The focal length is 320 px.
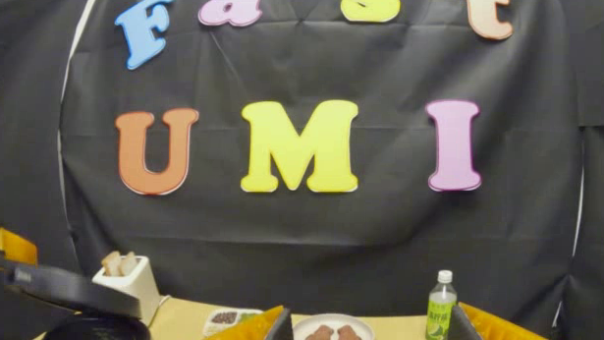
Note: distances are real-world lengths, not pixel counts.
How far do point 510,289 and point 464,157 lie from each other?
535mm

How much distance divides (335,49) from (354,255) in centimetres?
73.5

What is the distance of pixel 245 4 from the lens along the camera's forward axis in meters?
0.936

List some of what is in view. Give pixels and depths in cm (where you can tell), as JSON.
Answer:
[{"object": "green bottle", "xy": [439, 311], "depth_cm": 56.0}, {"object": "white toaster", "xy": [129, 281], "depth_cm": 63.9}, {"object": "small divided dish", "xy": [228, 316], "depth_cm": 75.2}, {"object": "raised lid", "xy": [71, 287]}]

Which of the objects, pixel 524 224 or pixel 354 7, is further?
pixel 354 7

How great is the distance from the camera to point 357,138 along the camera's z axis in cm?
93.6

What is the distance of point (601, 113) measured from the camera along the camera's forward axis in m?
0.659

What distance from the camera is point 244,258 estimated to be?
952mm

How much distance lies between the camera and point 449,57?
895 mm

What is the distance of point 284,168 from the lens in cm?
95.8

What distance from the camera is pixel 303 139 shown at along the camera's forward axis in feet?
3.135

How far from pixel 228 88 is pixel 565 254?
4.234ft

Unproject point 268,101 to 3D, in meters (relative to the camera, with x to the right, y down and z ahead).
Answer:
(-0.110, -0.241, 0.966)

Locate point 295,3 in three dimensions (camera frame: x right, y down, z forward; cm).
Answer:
(-5.3, -64.2, 94.0)

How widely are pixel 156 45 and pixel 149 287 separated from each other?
851mm

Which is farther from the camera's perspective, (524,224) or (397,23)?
(397,23)

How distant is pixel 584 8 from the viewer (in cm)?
66.5

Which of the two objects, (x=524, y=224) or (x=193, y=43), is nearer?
(x=524, y=224)
